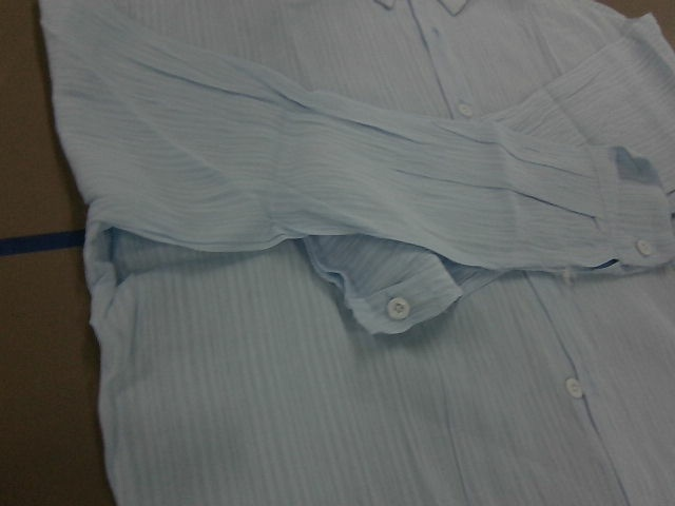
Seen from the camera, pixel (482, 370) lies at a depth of 29 centimeters.
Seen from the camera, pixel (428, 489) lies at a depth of 26 centimeters.
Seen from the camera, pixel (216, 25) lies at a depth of 36 centimeters.
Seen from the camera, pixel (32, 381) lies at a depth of 23 centimeters.
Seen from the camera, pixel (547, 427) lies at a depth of 29 centimeters.
